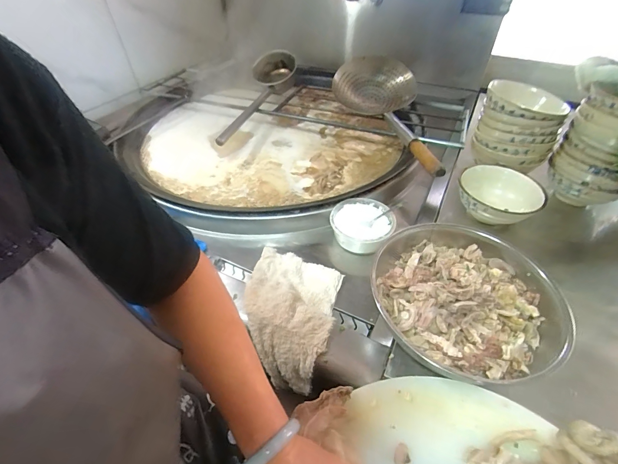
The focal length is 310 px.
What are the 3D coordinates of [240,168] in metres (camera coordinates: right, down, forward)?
(-0.195, -0.180, 0.878)

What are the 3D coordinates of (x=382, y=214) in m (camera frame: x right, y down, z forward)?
(0.160, -0.038, 0.664)

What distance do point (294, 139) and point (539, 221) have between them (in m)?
0.659

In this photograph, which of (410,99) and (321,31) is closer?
(410,99)

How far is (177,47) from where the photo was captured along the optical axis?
99.6 cm

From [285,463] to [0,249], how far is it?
305 mm

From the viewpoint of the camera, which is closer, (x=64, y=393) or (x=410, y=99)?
(x=64, y=393)

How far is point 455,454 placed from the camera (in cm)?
35.1

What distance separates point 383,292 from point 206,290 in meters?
0.292

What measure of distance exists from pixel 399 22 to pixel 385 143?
10.81 inches

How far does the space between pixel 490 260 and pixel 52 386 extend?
1.779 ft

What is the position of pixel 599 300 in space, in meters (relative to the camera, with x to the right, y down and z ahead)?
(0.453, 0.106, 0.479)

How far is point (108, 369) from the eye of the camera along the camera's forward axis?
0.167m

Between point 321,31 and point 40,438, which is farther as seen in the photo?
point 321,31

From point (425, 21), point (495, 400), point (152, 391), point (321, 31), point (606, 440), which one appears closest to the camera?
point (152, 391)

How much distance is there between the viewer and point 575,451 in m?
0.315

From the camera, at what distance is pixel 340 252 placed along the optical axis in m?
0.693

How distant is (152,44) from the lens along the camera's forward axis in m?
0.941

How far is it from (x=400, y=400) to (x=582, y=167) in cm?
46.1

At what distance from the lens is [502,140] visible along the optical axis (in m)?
0.550

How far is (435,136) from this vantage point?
727 mm

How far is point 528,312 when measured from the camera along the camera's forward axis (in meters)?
0.432

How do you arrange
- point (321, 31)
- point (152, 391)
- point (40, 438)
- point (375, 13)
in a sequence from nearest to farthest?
1. point (40, 438)
2. point (152, 391)
3. point (375, 13)
4. point (321, 31)
